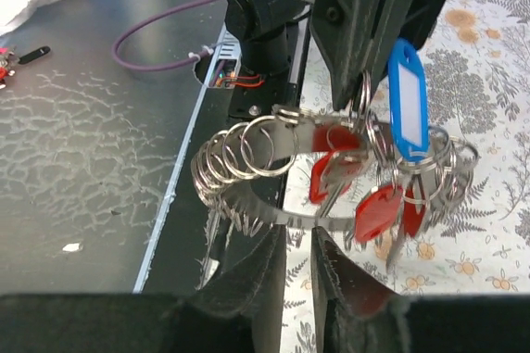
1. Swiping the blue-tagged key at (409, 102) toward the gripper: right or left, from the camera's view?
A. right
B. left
B
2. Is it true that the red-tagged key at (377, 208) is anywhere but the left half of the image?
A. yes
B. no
A
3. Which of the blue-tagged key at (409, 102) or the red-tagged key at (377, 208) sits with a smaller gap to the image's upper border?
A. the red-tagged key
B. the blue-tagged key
B
